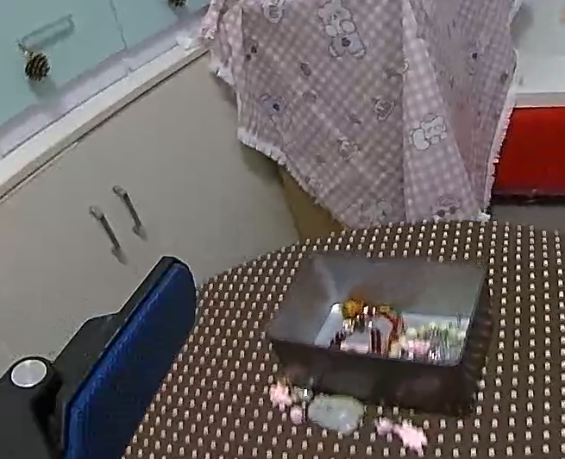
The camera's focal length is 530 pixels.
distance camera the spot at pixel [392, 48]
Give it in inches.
roughly 39.0 in
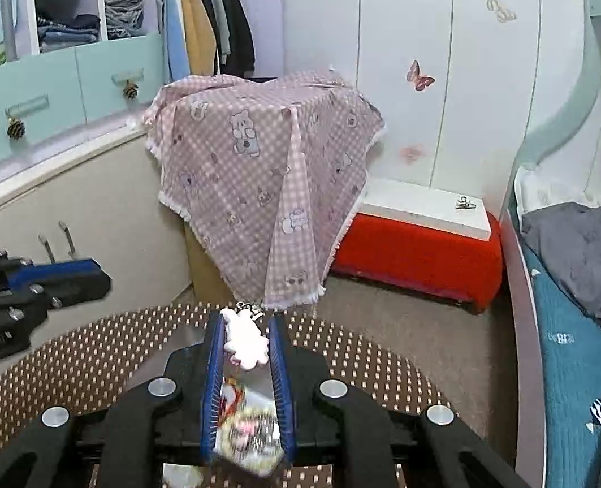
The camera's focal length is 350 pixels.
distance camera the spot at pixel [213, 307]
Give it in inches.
roughly 16.9 in
